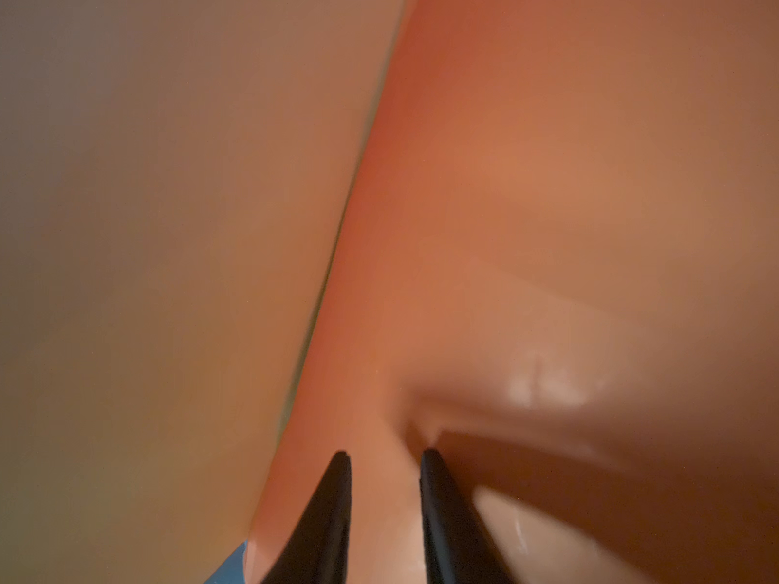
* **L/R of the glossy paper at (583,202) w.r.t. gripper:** right
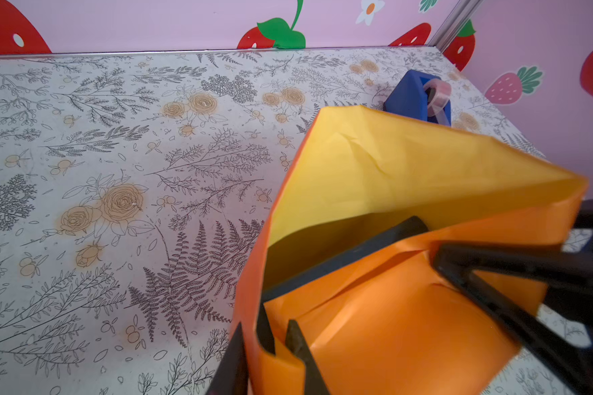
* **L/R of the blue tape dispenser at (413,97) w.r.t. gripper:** right
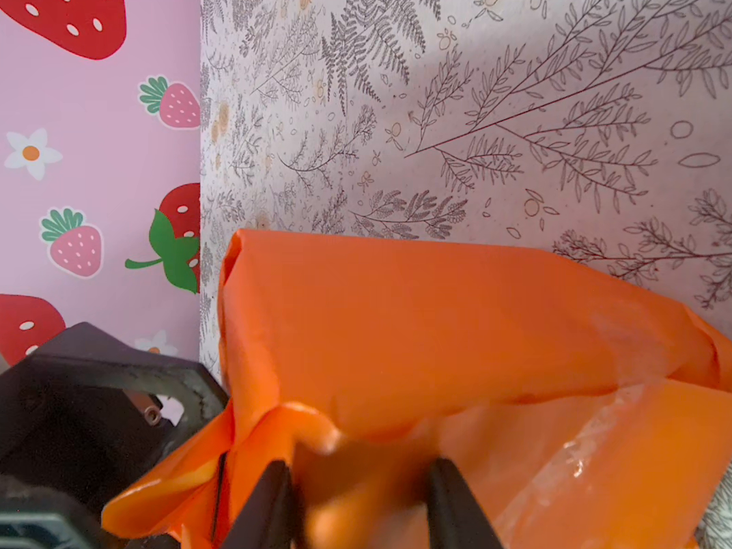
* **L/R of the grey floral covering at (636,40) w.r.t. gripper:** right
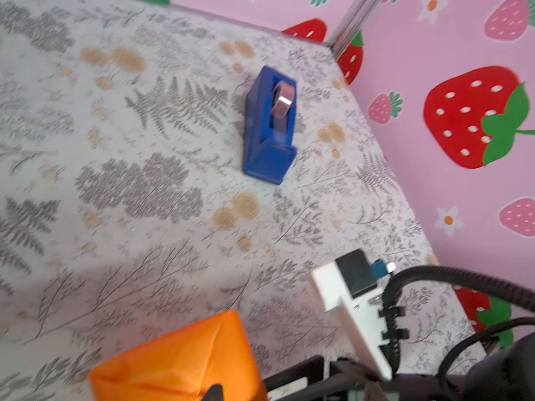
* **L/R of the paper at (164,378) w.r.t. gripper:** left
